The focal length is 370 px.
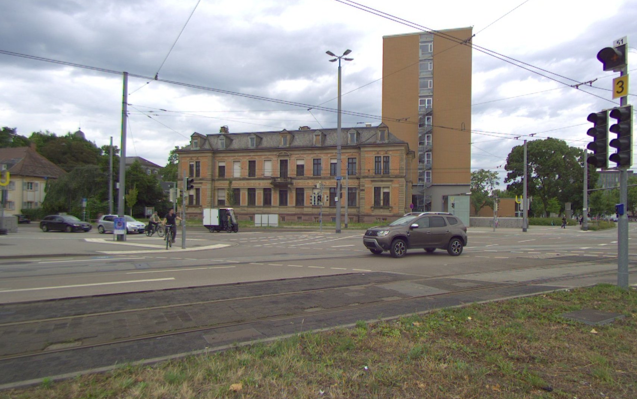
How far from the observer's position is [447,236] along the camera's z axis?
14564mm

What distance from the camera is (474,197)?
2851 inches

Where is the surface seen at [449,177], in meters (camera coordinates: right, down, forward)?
(26.73, -4.23, 74.93)

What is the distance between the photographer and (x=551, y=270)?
32.2 ft

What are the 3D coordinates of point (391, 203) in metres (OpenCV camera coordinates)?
(10.02, 0.57, 50.47)

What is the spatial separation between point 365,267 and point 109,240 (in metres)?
13.9

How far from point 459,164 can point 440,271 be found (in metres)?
70.4

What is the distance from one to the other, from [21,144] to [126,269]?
253ft

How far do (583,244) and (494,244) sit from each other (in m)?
4.90

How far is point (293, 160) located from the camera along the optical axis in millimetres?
55337

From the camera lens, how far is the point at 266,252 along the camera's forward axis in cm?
1387

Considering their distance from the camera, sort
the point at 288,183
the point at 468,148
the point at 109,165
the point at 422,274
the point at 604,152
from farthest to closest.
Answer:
the point at 468,148, the point at 109,165, the point at 288,183, the point at 422,274, the point at 604,152

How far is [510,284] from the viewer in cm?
774

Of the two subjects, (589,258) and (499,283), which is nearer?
(499,283)

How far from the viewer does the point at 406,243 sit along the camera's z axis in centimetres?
1380

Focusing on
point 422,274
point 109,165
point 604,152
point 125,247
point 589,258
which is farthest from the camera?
point 109,165

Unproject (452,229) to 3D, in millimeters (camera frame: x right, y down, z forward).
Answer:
(5366, 1139, 14682)

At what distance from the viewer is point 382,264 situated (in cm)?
1067

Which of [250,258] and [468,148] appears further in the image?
[468,148]

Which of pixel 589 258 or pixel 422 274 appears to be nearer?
pixel 422 274

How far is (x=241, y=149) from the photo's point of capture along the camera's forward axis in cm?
5755

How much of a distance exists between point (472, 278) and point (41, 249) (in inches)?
577

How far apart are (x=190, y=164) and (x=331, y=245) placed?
47824mm
